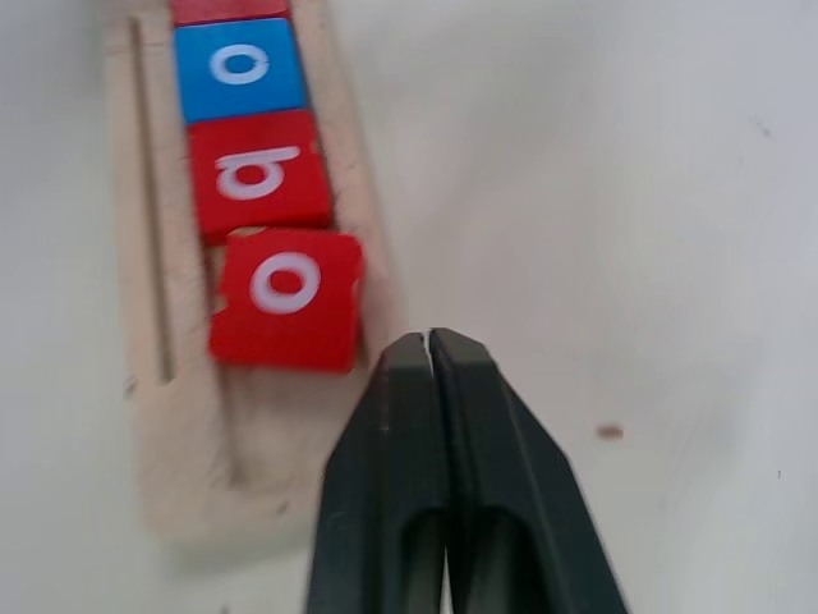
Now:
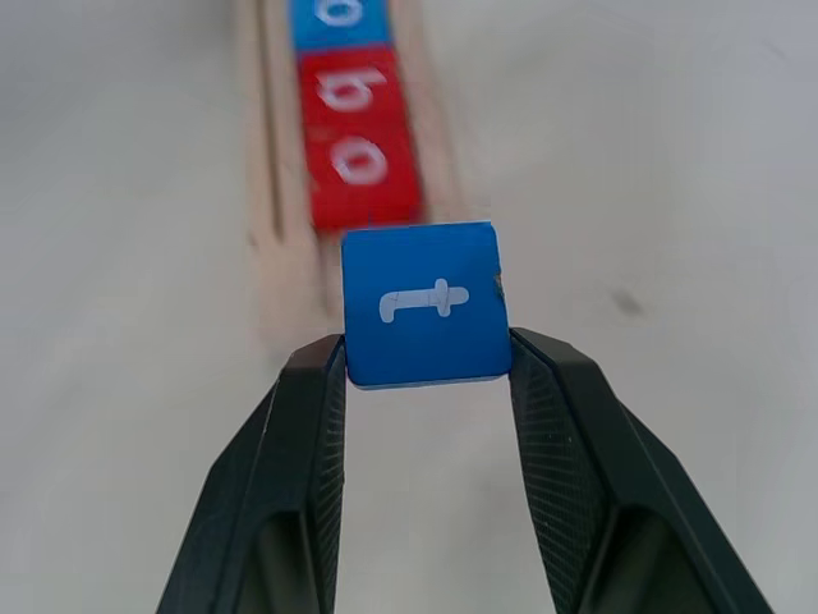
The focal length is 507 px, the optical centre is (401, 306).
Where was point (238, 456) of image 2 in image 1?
on the gripper
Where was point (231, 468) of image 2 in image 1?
on the gripper
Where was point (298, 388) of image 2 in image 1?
on the gripper
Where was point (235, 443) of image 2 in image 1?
on the gripper
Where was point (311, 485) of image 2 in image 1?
on the gripper
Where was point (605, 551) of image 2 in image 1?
on the gripper
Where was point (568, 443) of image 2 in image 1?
on the gripper
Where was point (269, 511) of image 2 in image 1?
on the gripper
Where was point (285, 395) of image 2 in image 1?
on the gripper
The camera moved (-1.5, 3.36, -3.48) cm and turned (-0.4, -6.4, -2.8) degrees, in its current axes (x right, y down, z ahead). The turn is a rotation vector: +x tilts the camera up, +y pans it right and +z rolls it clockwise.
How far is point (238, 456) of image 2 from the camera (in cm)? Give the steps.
In image 1: it moves with the camera, so can't triangulate
Estimated depth: about 6.5 cm
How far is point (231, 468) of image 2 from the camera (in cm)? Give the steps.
In image 1: it moves with the camera, so can't triangulate
Estimated depth: about 6.4 cm
